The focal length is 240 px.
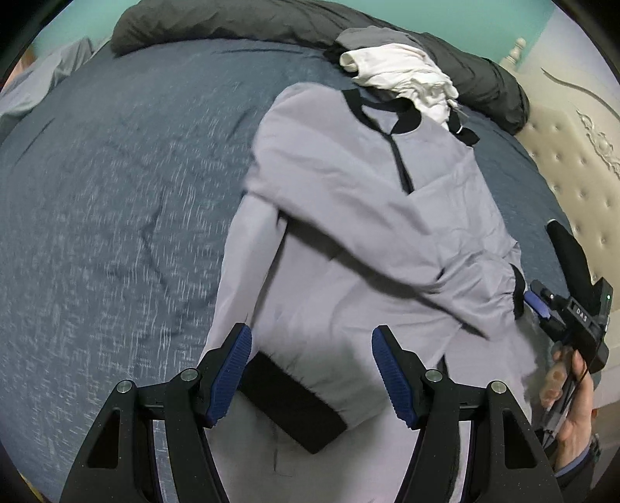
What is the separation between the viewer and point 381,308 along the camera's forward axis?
21.3 centimetres

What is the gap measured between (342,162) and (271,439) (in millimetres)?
241

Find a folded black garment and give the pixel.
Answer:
[570, 252]

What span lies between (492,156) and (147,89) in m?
0.91

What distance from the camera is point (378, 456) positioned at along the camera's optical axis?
0.14m

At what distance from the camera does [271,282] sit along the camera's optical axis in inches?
7.89

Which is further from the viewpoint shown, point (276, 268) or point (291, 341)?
point (276, 268)

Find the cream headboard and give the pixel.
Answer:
(573, 154)

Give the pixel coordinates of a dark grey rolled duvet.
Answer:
(232,23)

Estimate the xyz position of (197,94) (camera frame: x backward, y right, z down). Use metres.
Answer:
(-0.305, -0.199, -0.295)

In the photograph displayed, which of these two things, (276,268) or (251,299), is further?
(276,268)

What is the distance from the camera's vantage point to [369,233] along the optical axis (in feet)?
0.63

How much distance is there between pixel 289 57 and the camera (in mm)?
457

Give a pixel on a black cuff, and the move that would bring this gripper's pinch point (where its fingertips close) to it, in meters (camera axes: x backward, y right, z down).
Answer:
[291,406], offset (-0.021, -0.014, 0.070)

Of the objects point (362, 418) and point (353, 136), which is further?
point (353, 136)

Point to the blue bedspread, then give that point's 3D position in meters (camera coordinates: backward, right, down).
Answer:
(116,193), at (-0.196, -0.222, -0.079)

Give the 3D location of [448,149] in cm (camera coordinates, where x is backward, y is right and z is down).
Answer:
(-37.6, 27.2, -22.3)

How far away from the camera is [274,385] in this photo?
159 millimetres

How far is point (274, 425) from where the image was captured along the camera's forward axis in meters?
0.15

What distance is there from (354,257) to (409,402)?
0.570 ft

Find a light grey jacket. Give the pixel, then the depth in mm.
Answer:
[348, 216], 192 mm

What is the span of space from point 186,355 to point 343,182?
19.5 cm

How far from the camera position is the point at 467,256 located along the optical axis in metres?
0.27
